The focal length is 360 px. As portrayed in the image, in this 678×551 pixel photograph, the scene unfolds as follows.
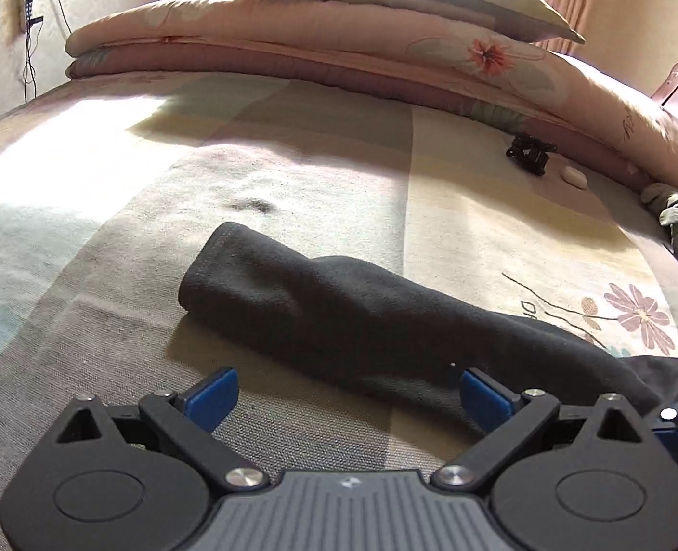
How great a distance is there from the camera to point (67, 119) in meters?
0.421

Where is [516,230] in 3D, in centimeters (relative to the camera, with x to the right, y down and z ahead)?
(18.2, -4.7, 33.5)

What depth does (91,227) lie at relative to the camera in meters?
0.240

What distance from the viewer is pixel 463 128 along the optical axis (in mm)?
561

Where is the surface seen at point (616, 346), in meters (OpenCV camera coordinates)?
(0.237, 0.059, 0.236)

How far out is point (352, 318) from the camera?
0.176 m

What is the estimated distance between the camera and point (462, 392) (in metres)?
0.129

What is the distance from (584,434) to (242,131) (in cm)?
43.8

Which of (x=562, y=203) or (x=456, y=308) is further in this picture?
(x=562, y=203)

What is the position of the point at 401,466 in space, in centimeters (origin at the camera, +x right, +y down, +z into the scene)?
(2.9, 8.8, 14.7)

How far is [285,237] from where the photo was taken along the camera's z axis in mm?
261

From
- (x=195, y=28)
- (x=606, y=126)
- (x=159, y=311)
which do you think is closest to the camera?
(x=159, y=311)

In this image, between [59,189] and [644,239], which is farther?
[644,239]

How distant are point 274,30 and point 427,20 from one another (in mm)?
288

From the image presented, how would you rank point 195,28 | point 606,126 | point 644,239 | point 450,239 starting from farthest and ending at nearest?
point 195,28 → point 606,126 → point 644,239 → point 450,239

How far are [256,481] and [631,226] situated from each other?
63.0cm

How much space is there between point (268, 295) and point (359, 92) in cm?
57.8

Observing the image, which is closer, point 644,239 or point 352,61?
point 644,239

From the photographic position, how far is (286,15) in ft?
1.807

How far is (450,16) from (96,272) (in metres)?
0.720

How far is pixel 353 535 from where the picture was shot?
1.80 inches

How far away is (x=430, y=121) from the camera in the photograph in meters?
0.554

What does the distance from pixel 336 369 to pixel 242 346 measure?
52mm
